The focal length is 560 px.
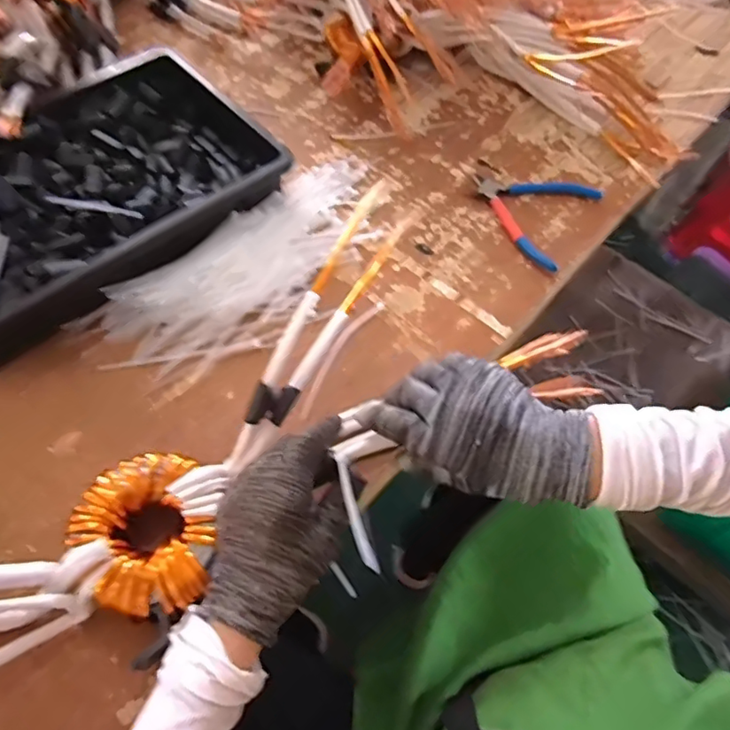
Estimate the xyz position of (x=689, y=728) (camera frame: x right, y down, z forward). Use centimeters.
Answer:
(28.7, 32.2, 49.9)

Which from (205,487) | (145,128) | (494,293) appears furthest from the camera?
(145,128)

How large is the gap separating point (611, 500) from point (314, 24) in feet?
2.356

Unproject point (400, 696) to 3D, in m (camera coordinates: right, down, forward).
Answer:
(0.034, 0.314, 0.533)

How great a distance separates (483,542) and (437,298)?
0.996 feet

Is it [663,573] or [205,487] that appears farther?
[663,573]

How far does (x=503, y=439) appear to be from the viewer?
35.3cm

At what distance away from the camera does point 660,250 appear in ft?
5.049

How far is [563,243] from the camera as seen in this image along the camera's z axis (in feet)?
2.009

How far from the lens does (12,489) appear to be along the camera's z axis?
1.523 ft

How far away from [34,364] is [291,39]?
0.559 metres

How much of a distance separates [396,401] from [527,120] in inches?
19.87

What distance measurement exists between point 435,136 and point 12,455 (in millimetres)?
568

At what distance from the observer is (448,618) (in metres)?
0.601

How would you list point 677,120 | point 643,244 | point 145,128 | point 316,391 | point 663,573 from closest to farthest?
point 316,391, point 145,128, point 677,120, point 663,573, point 643,244

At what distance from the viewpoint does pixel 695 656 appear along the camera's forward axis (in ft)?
3.555

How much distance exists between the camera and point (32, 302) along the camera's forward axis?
480mm

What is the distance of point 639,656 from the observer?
55.8 cm

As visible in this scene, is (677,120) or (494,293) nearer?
(494,293)

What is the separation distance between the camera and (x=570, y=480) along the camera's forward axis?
35.3cm

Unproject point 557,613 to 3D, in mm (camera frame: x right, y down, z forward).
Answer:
(198, 255, 578)

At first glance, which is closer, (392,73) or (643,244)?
(392,73)

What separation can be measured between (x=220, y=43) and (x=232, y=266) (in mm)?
403
